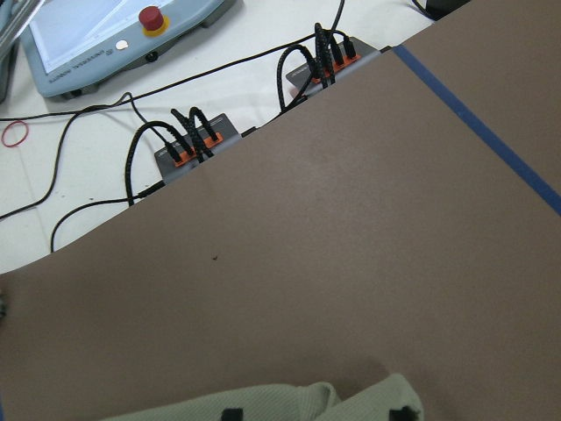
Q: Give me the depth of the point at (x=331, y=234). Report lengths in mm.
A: The depth is 287 millimeters.
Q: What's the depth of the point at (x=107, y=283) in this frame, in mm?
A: Its depth is about 305 millimeters.
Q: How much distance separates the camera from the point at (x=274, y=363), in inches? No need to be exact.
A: The camera is 10 inches from the point at (x=274, y=363).
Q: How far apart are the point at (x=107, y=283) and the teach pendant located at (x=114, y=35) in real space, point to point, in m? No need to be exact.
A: They're about 0.38 meters apart.
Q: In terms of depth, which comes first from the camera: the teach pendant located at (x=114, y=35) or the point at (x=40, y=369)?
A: The point at (x=40, y=369) sits closer.
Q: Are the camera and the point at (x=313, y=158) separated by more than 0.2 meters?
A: Yep
